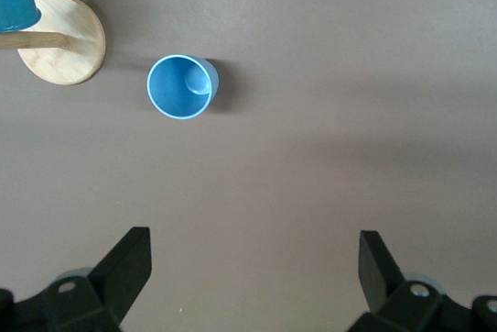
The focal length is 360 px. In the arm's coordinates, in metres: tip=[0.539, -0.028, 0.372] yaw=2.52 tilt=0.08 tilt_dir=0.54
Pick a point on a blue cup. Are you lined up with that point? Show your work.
Blue cup: pixel (10, 10)
Spot straight below the gripper: (279, 116)
Offset right in the image: about -0.289 m
Offset up in the image: about 0.144 m
Image right, in the arm's axes = (cos(yaw), sin(yaw)) = (cos(2.52), sin(2.52)) = (-0.813, 0.582)
Image up, in the arm's axes = (-sin(yaw), cos(yaw)) = (-0.582, -0.813)
Move = offset right * image right + offset up * image up = -0.289 * (-0.813, 0.582) + 0.144 * (-0.582, -0.813) = (0.151, -0.285) m
Target = tip + move = (0.539, -0.028) + (0.151, -0.285) = (0.690, -0.313) m
Length of the move = sqrt(0.151^2 + (-0.285)^2) = 0.323 m
Lined up (within 0.02 m)? 0.323 >= 0.02, so no
